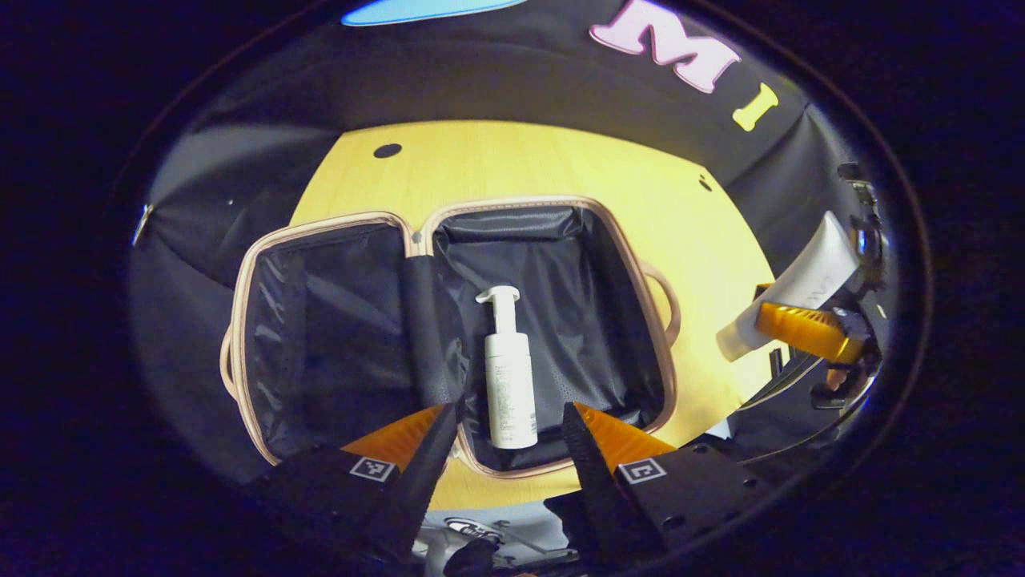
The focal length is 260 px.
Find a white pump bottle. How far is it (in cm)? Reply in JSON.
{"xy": [510, 377], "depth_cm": 23.6}
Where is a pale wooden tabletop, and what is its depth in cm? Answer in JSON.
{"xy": [512, 164], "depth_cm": 41.6}
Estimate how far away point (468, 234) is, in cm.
30.2
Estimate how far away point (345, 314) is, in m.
0.222
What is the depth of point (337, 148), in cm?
38.0
